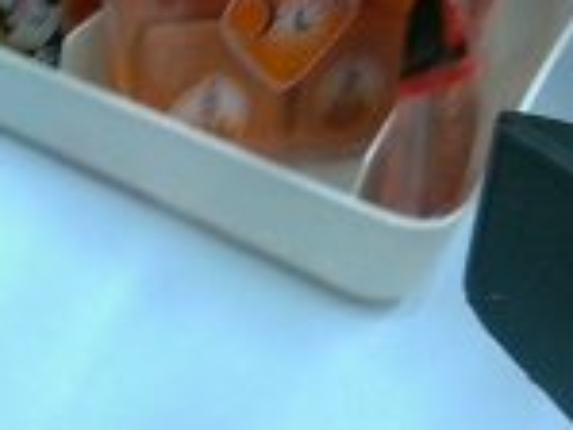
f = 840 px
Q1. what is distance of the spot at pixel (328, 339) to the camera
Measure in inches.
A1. around 12.5 in

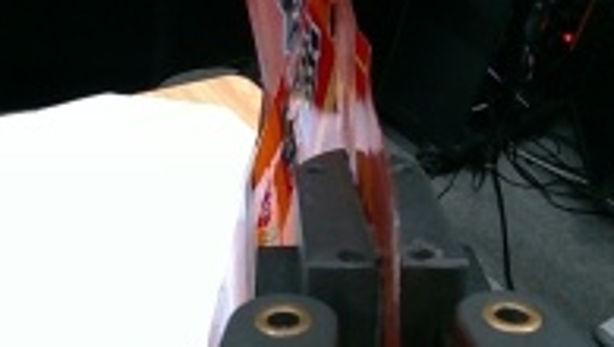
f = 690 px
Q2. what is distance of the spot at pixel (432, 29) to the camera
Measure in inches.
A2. around 67.6 in

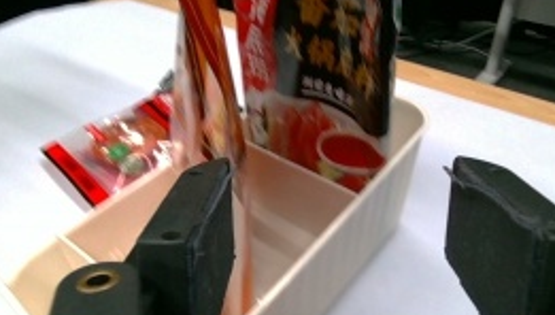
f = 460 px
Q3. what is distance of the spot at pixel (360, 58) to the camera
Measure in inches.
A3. around 9.2 in

